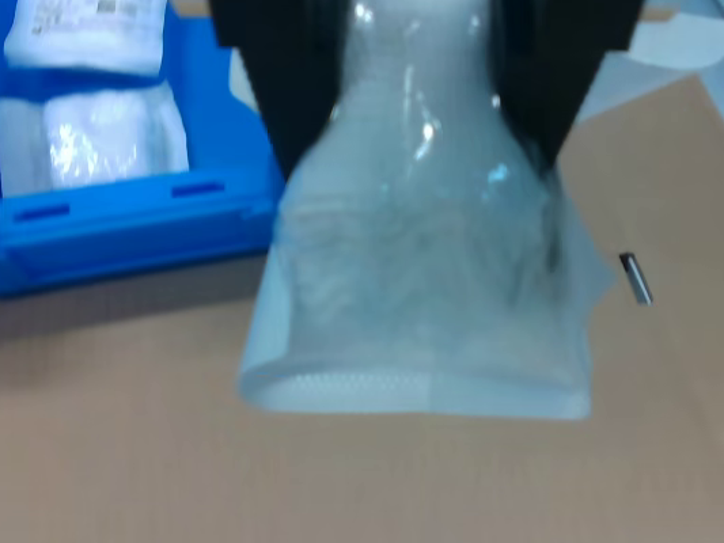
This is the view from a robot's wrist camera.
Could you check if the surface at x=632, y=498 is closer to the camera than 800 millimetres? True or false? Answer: True
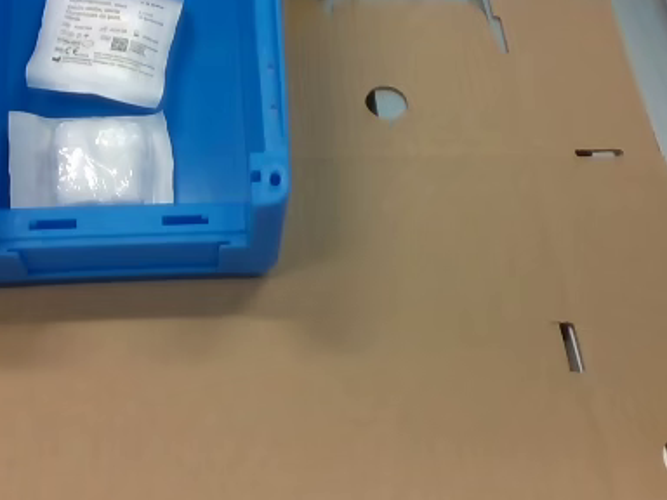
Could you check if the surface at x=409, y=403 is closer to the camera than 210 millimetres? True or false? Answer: False
